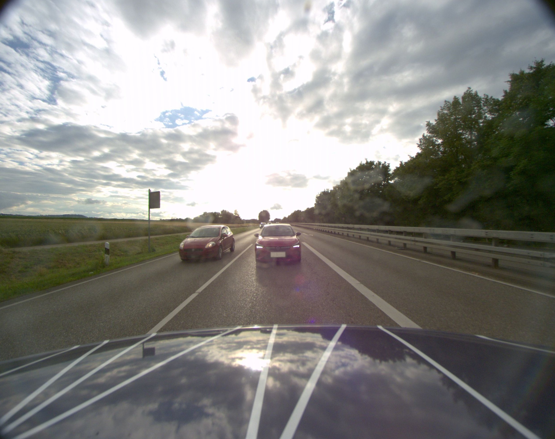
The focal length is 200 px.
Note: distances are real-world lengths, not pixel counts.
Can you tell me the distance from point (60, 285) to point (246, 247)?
8.89 metres

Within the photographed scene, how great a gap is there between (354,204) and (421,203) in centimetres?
2226

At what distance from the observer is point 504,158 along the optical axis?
50.0 ft

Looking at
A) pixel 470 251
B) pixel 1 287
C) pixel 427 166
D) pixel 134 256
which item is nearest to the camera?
pixel 470 251

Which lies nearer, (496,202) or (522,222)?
(522,222)

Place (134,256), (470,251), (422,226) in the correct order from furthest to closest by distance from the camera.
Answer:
(422,226)
(134,256)
(470,251)

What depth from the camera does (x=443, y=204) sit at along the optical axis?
21.8 meters

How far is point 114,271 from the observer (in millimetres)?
7440

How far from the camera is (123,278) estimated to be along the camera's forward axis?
6561 mm

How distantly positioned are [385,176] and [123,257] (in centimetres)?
4034

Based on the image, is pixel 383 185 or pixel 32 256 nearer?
pixel 32 256

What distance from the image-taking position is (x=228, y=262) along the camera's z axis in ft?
28.1

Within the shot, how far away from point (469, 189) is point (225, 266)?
21.2 metres

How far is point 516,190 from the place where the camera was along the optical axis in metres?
14.7

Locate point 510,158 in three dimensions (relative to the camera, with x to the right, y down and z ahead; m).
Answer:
(14.62, -3.78, 12.83)

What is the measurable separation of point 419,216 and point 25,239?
35935 mm

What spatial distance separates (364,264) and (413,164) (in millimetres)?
18419

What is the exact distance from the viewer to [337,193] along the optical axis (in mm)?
54063

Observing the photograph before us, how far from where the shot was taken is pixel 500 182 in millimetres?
17080

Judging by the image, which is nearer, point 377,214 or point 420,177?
point 420,177

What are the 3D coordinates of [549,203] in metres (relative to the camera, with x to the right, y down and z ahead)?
(18.88, -1.08, 14.19)

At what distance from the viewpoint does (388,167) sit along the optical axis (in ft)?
125

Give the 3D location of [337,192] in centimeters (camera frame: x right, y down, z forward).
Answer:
(1586, -711, 5382)
